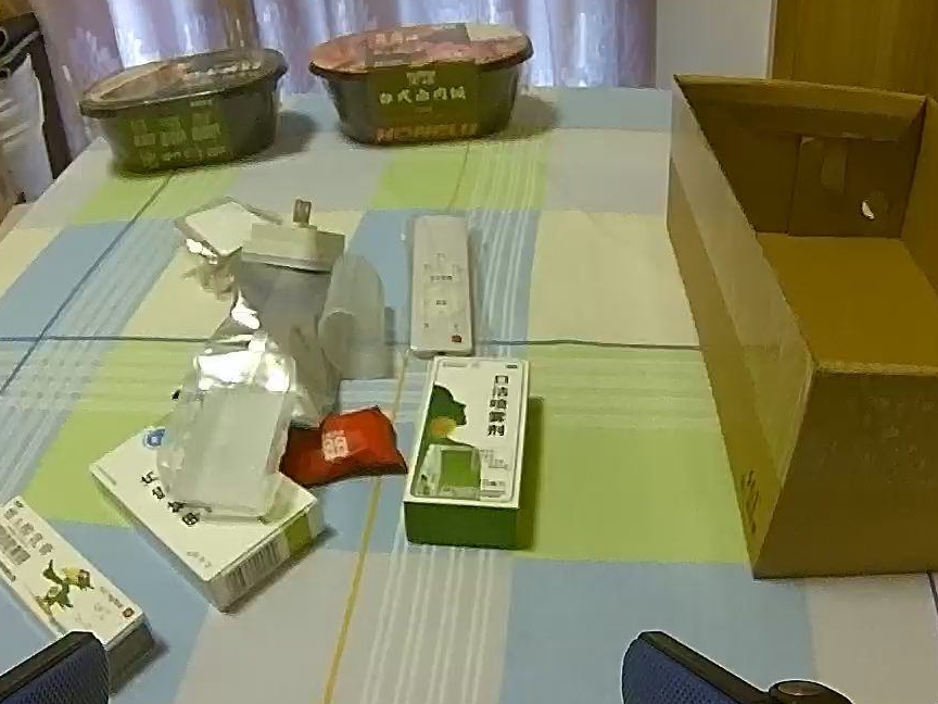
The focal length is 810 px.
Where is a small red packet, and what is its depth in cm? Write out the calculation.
Pixel: (343, 443)
Edge pixels: (335, 414), (345, 479)
Apparent span = √((345 - 335)² + (479 - 414)²) = 66 px
Physical span ≈ 3.9 cm
Distance from the camera = focal length × physical span / apparent span = 810 × 3.9 / 66 = 47.9 cm
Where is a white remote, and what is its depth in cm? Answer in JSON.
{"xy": [441, 288], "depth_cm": 55.1}
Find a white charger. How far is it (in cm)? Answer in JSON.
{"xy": [291, 246], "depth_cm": 53.5}
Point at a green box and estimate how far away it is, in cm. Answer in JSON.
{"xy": [466, 449], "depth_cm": 41.5}
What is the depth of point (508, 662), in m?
0.353
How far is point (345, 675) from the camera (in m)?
0.360
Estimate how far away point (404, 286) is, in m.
0.572
